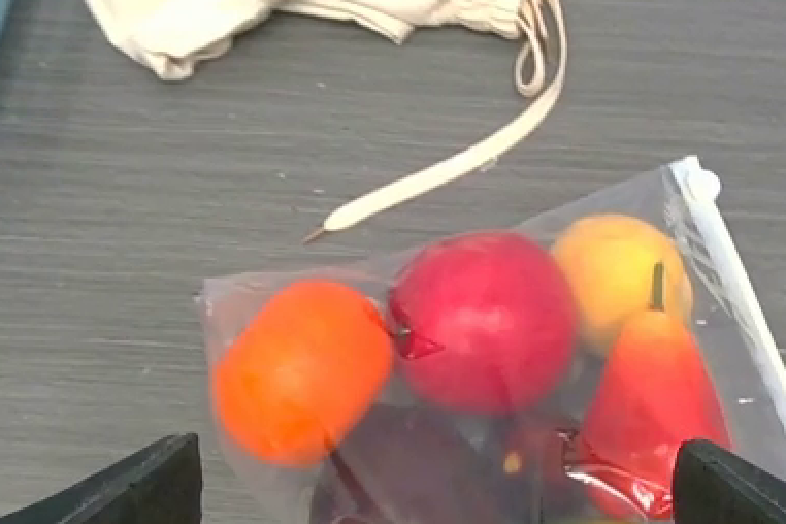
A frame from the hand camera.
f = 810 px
* **fingertip-to-yellow fruit at pixel (609, 254) distance (centimetres):** 20.7
* **gap fingertips the bag at pixel (463, 411) (centimetres):** 17.6
